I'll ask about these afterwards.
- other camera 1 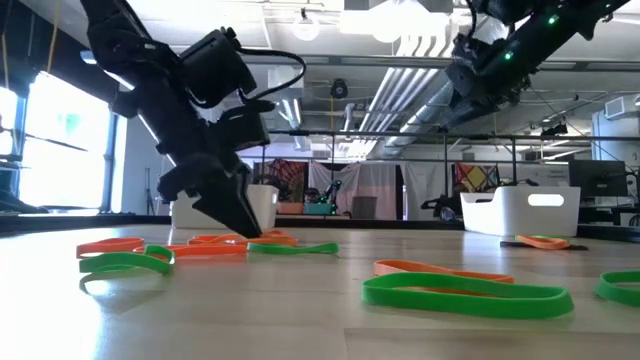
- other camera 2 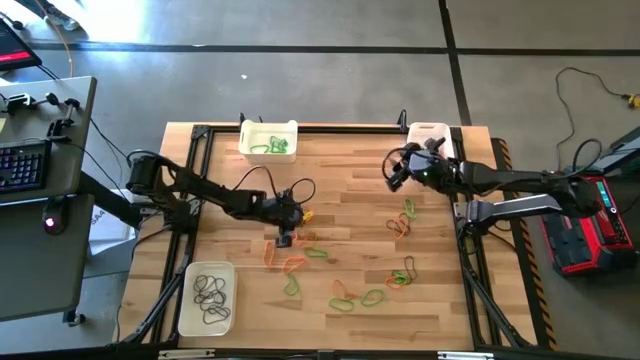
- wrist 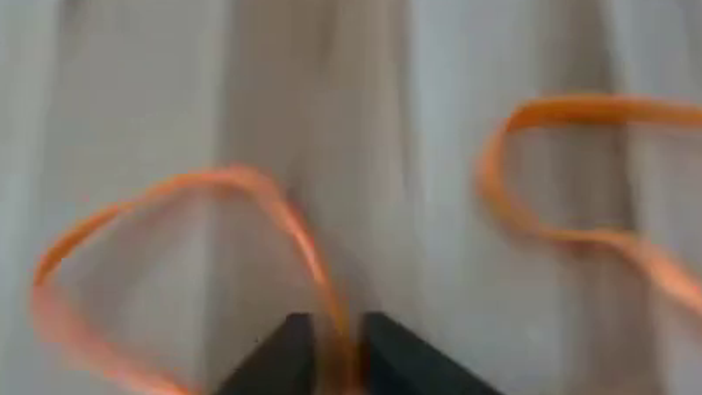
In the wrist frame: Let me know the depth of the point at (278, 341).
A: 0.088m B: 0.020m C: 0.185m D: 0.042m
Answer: A
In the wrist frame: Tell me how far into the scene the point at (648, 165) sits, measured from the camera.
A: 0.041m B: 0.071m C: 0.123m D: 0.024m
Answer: C
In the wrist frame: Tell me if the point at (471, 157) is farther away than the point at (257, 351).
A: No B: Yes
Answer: B
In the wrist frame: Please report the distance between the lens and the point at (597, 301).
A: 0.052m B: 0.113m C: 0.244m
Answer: B
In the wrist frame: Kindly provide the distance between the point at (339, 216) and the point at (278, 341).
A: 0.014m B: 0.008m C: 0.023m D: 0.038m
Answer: D
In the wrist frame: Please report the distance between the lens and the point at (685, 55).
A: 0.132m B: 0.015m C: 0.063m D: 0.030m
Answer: A
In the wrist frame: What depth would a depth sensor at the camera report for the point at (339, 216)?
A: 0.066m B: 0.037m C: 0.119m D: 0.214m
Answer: C
